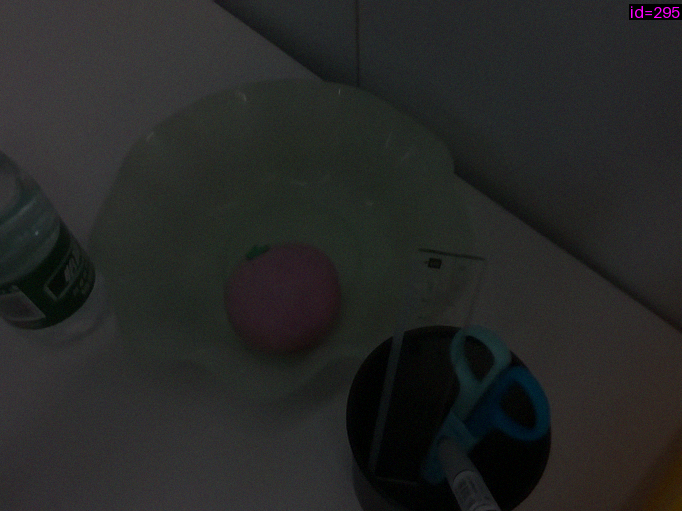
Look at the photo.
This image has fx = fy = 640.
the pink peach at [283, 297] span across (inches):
2.6
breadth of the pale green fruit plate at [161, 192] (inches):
8.5
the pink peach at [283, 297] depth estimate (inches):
13.7
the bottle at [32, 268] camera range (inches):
12.9
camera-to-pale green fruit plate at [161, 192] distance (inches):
15.9
